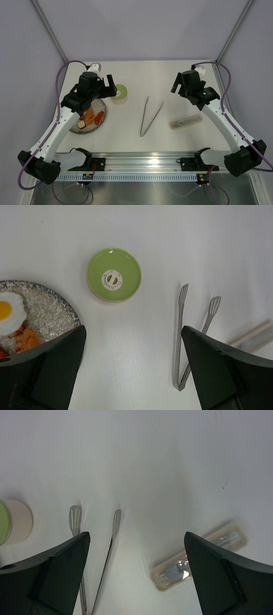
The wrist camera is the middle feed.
<question>Can you tell me the distance from the gripper's fingers to the fried egg at <8, 312>? Spell it out.</question>
<answer>twelve inches</answer>
<question>How much reach is still needed along the approach axis to get level with the speckled grey plate at <51, 312>? Spell it out.</question>
<answer>six inches</answer>
<question>State whether the speckled grey plate at <51, 312> appears left or right of the gripper.</question>
<answer>left</answer>
